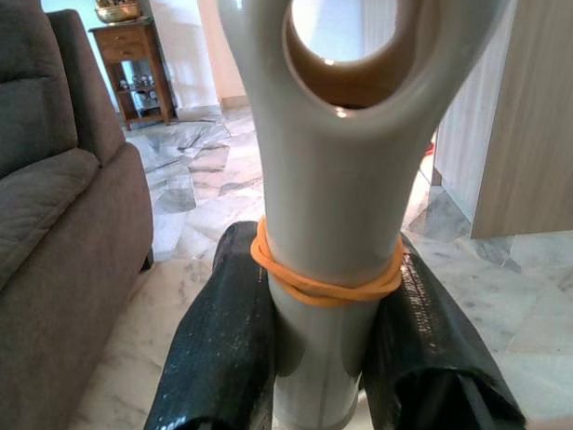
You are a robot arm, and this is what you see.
Which is closer: the point at (x=519, y=251), the point at (x=48, y=220)? Reply in plain English.
Weighing the point at (x=519, y=251) against the point at (x=48, y=220) for camera distance, the nearer is the point at (x=48, y=220).
Please verify whether the lens is less than 100 centimeters from the point at (x=468, y=228). Write 1 for yes and 0 for no.
0
What depth would a depth sensor at the camera report for the point at (x=313, y=116)? Report lengths in cm. Reply in plain English.
The camera depth at the point at (x=313, y=116) is 6.2 centimeters.
Order the point at (x=380, y=131) and the point at (x=2, y=131) by distance to the camera: which is closest? Reply in plain English.
The point at (x=380, y=131) and the point at (x=2, y=131) differ in depth, and the closer of them is the point at (x=380, y=131).
So how far away from us is the point at (x=489, y=281) in this picture? Report lengths in cm. Reply in plain English.
Relative to the camera, the point at (x=489, y=281) sits at a depth of 112.3 centimeters.
So how far is the point at (x=380, y=131) from the point at (x=489, y=281)? Report lengths in cm. Reply in plain English.
The segment joining the point at (x=380, y=131) and the point at (x=489, y=281) has a length of 122.9 centimeters.
Compute the norm of the vector from the point at (x=468, y=228) to the point at (x=2, y=131). Report lengths in cm. Reply in plain English.
Going straight from the point at (x=468, y=228) to the point at (x=2, y=131) covers 139.1 centimeters.
